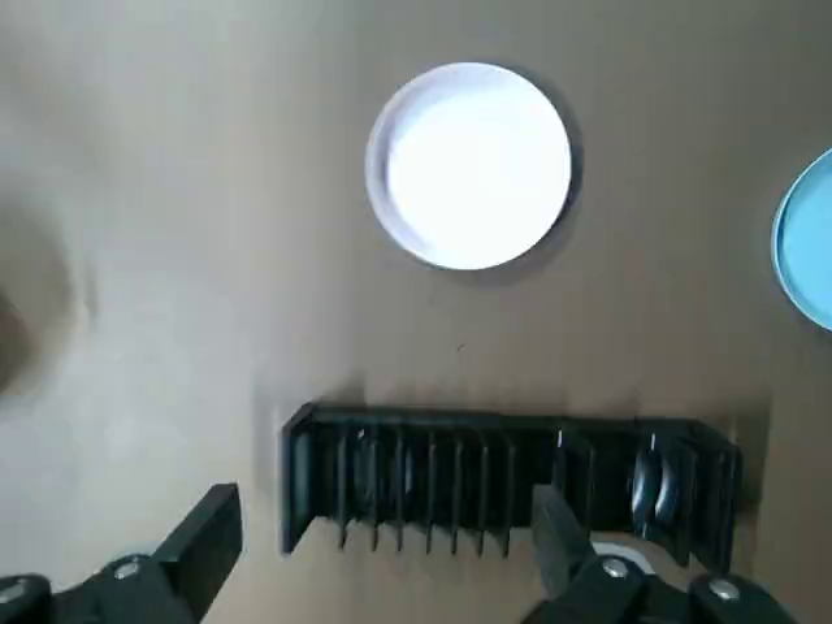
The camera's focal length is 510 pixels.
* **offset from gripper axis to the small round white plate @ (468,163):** right by 0.056 m, up by 0.160 m
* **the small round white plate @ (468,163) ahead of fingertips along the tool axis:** 0.347 m
